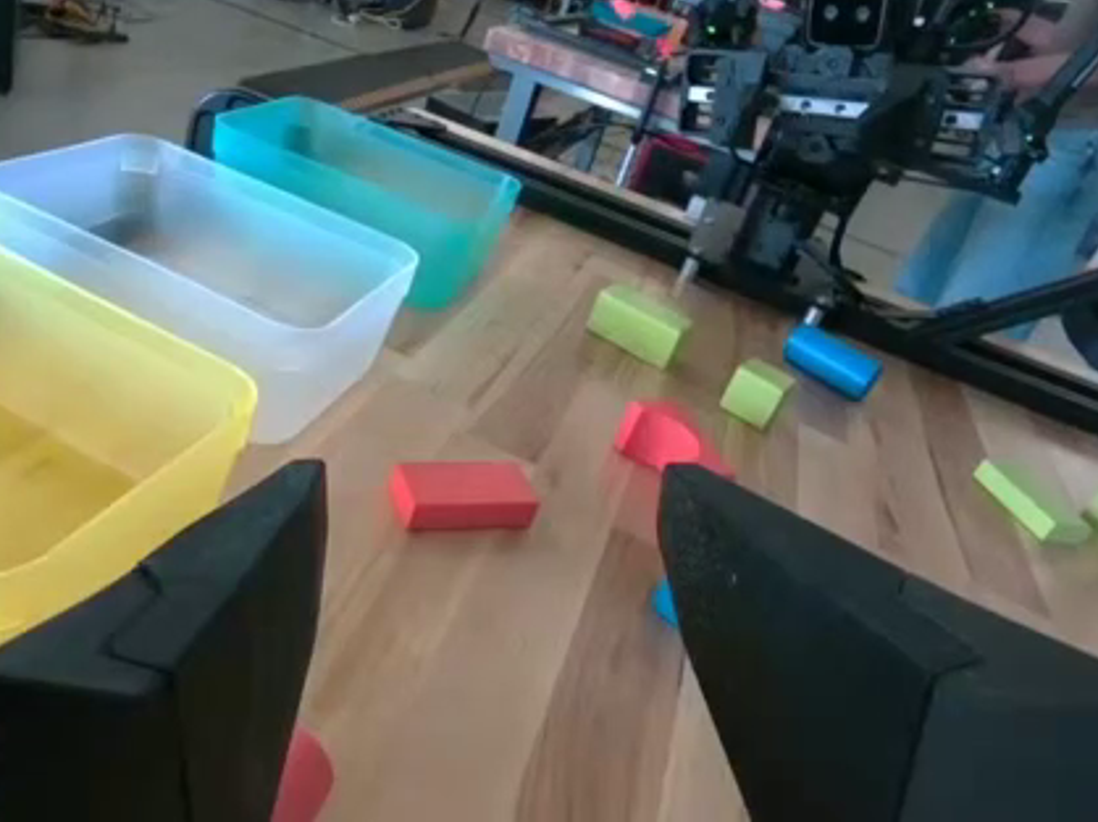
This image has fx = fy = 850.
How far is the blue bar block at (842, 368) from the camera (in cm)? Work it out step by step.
True span ≈ 6.3 cm
Edges: (788, 339), (874, 385)
Span in the image = √((874 − 788)² + (385 − 339)²) = 98 px
Distance = focal length × true span / span in the image = 850 × 6.3 / 98 = 54.6 cm
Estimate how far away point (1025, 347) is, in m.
0.731
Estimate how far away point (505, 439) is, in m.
0.428
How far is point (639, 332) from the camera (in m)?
0.550
